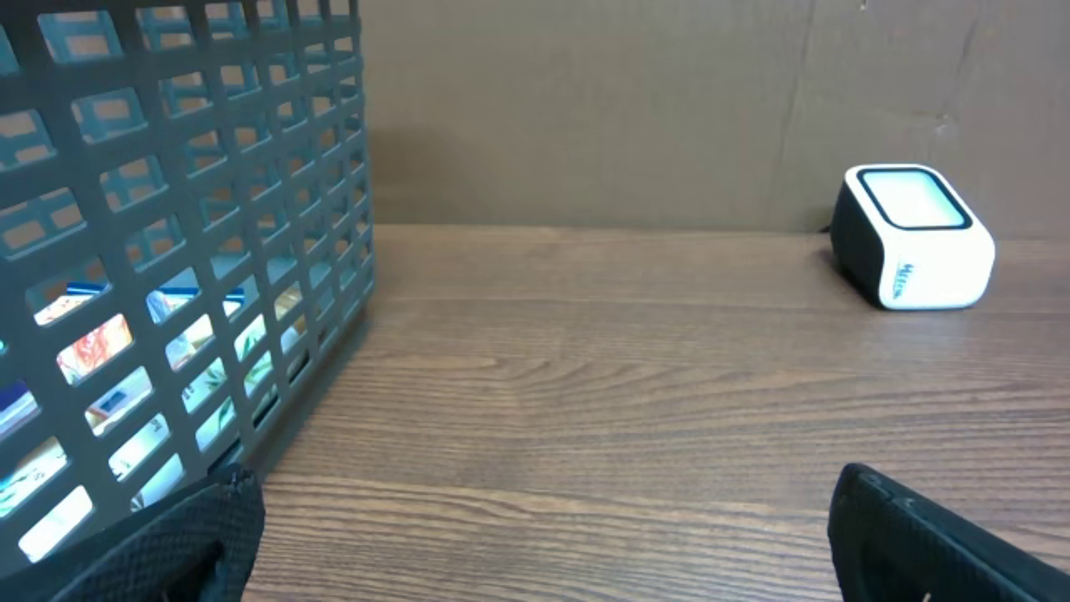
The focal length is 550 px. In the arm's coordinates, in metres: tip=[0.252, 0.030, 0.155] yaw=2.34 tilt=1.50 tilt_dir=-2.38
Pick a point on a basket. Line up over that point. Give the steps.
Basket: at (188, 256)
Spot straight below the gripper: below the picture
Error right in the picture ~ -0.131 m
Error up in the picture ~ 0.122 m
Picture right, in the arm's axes = (cos(yaw), sin(yaw)) = (cos(2.34), sin(2.34)) = (-0.696, 0.718)
Picture up, in the arm's axes = (-sin(yaw), cos(yaw)) = (-0.718, -0.696)
Move = error right * picture right + error up * picture up = -0.131 * (-0.696, 0.718) + 0.122 * (-0.718, -0.696) = (0.004, -0.179) m
New position = tip + move = (0.252, 0.030) + (0.004, -0.179) = (0.256, -0.149) m
Distance to move = sqrt(0.004**2 + (-0.179)**2) = 0.179 m
Lined up before the move (within 0.02 m)? 0.179 >= 0.02, so no
